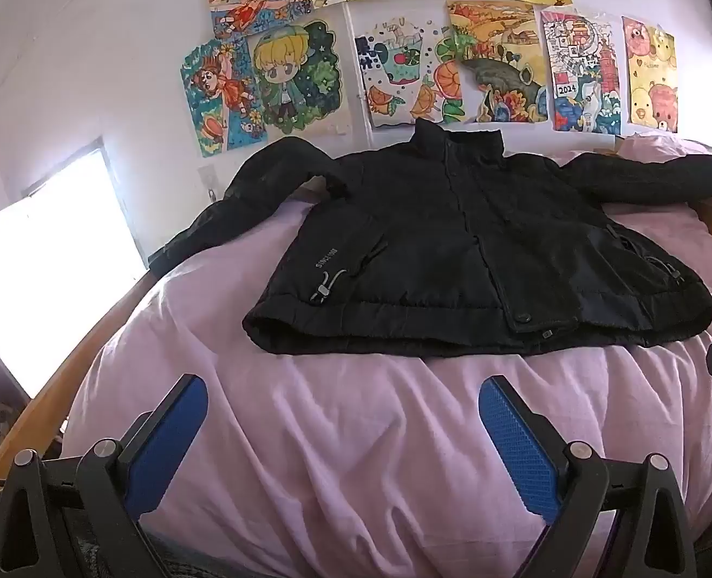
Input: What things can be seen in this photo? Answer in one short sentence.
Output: A black jacket lies on pink bedding, with colorful drawings on the wall behind, a bright window at the left and two blue-padded gripper fingers in front.
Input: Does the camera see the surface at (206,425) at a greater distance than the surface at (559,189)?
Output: no
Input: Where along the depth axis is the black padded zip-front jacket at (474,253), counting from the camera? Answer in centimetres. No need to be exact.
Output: about 32 cm
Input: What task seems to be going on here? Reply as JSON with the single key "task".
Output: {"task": "probably folding or handling the garment laid out on the bed"}
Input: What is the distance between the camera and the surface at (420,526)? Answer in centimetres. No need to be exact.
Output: about 16 cm
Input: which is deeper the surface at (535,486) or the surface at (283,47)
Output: the surface at (283,47)
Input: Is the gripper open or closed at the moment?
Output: Open, holding nothing
